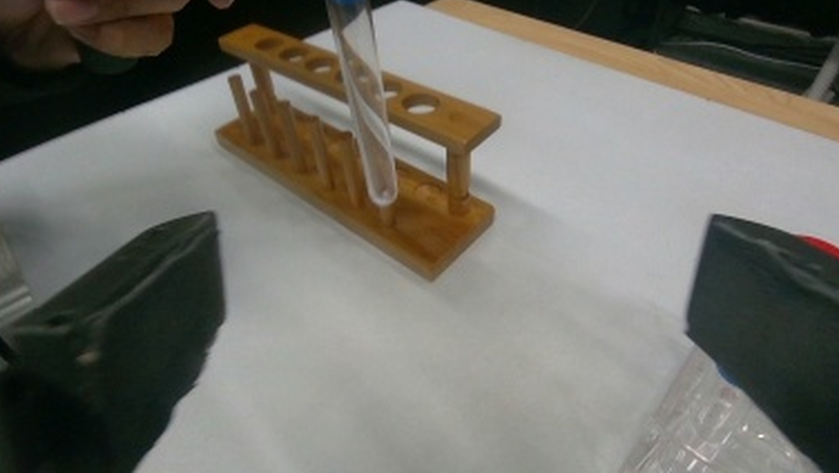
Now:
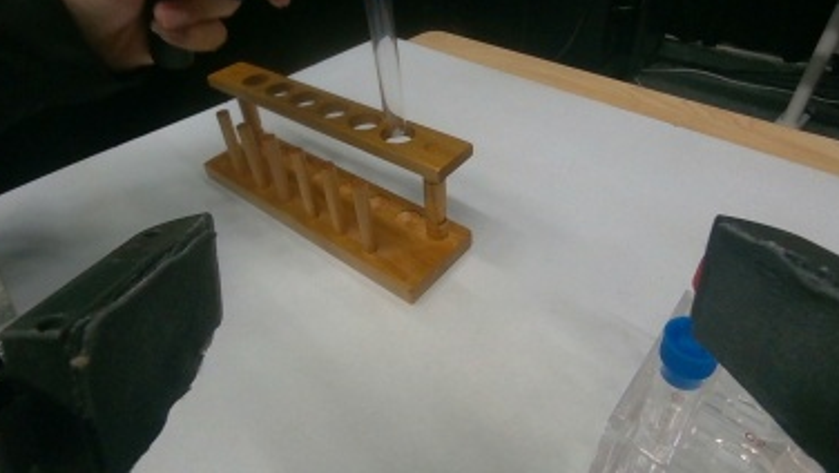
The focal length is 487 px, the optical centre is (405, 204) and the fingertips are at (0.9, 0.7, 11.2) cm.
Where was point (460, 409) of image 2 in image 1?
[483, 392]
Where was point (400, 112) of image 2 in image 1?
[421, 80]
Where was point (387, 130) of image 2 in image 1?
[409, 99]
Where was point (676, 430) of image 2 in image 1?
[726, 427]
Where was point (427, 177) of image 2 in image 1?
[451, 149]
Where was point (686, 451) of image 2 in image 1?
[733, 449]
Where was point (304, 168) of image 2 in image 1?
[320, 138]
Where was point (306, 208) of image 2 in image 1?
[322, 180]
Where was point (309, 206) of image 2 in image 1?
[324, 178]
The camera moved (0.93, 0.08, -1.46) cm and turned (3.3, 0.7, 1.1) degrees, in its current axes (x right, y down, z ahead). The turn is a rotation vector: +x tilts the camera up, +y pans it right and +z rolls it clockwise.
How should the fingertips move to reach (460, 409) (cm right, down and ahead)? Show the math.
Match in image 1: (483, 392)
Lens distortion: small
Corrected for the turn = (483, 392) rotated by (-3.3, -0.7, -1.1) degrees = (483, 423)
Disparity in x = 483 − 460 = 23 px
Pixels from centre = 483 − 405 = 78 px
Depth = (focal length × move right − pixels from centre × move ahead) ÷ disparity = (487 × 0.93 − 78 × (-1.46)) ÷ 23 = (452.91 − (-113.88)) ÷ 23 = 566.79 ÷ 23 = 24.6 cm
Right of the camera = (x − centre x) × depth ÷ focal length = (460 − 405) × 24.6 ÷ 487 = 2.8 cm
Down from the camera = (y − centre y) × depth ÷ focal length = (409 − 204) × 24.6 ÷ 487 = 10.4 cm
From the fingertips = (right, down, depth) − fingertips = (2.8, 10.4, 24.6) − (0.9, 0.7, 11.2) = (1.9, 9.7, 13.4) cm
Between the fingers? no
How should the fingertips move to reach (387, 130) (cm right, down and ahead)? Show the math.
Match in image 1: (409, 99)
Lens distortion: small
Corrected for the turn = (409, 99) rotated by (-3.3, -0.7, -1.1) degrees = (401, 128)
Disparity in x = 401 − 387 = 14 px
Pixels from centre = 401 − 405 = -4 px
Depth = (focal length × move right − pixels from centre × move ahead) ÷ disparity = (487 × 0.93 − (-4) × (-1.46)) ÷ 14 = (452.91 − 5.84) ÷ 14 = 447.07 ÷ 14 = 31.9 cm
Right of the camera = (x − centre x) × depth ÷ focal length = (387 − 405) × 31.9 ÷ 487 = -1.2 cm
Down from the camera = (y − centre y) × depth ÷ focal length = (130 − 204) × 31.9 ÷ 487 = -4.8 cm
From the fingertips = (right, down, depth) − fingertips = (-1.2, -4.8, 31.9) − (0.9, 0.7, 11.2) = (-2.1, -5.5, 20.7) cm
Between the fingers? no
